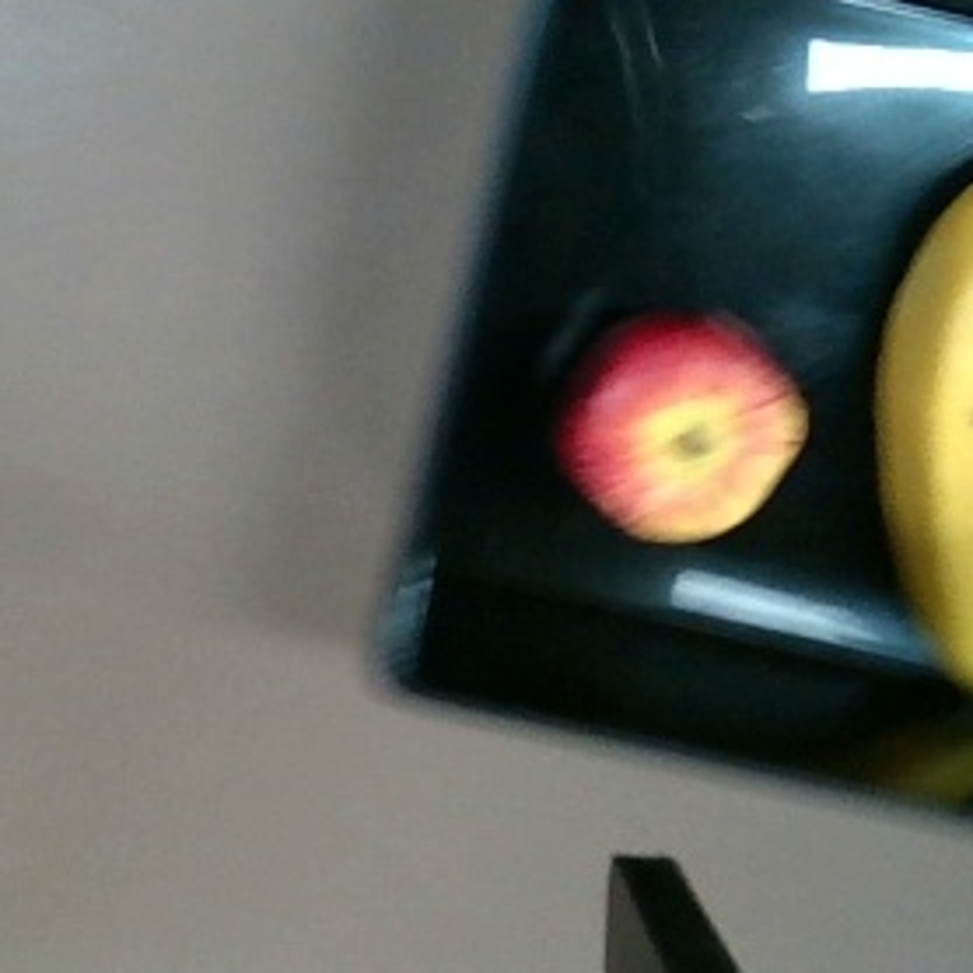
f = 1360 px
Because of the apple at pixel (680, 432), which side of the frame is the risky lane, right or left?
Right
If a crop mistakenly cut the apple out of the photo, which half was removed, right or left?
Right
